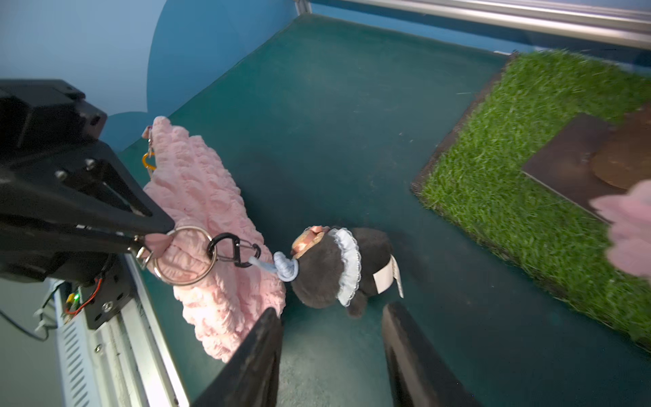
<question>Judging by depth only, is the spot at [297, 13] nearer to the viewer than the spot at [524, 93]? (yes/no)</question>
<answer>No.</answer>
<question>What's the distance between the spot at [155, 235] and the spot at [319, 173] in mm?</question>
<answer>271 mm.</answer>
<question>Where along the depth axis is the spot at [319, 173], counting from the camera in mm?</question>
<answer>403 mm.</answer>
